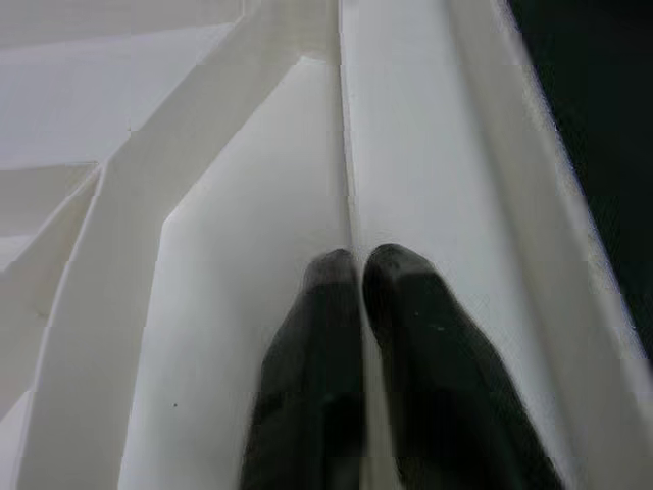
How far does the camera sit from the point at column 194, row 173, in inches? The point at column 194, row 173 sits 6.1 in from the camera.
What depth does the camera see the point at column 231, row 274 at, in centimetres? The point at column 231, row 274 appears at a camera distance of 13.5 cm.
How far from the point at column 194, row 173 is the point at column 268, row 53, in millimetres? A straight line from the point at column 268, row 53 to the point at column 194, row 173 would be 60 mm long.
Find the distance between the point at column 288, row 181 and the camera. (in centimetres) Along the camera's viewing axis, the point at column 288, row 181 is 15.2 cm out.
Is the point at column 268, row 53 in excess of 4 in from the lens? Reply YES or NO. YES
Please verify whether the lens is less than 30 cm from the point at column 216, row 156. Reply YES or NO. YES
